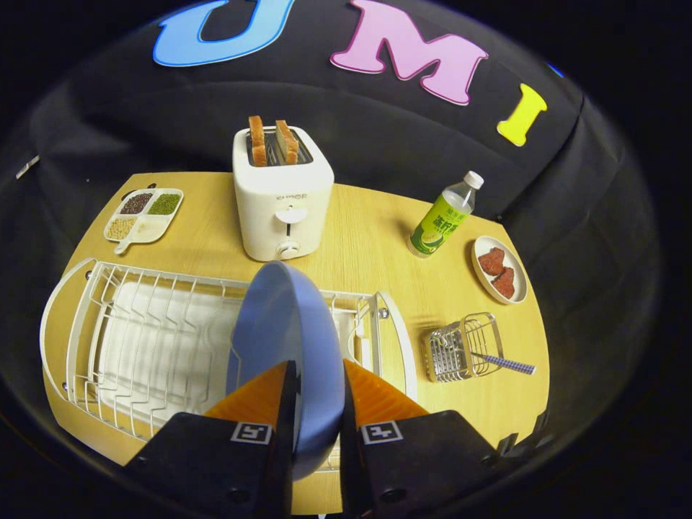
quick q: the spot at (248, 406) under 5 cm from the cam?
no
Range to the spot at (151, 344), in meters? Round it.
0.21 m or so.
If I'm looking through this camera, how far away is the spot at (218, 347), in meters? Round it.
The spot at (218, 347) sits about 0.25 m away.
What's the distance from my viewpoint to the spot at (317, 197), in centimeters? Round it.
It's about 27 cm away.
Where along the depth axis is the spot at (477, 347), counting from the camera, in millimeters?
Roughly 365 mm.
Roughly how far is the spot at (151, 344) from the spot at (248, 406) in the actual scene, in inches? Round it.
My estimate is 10 in.
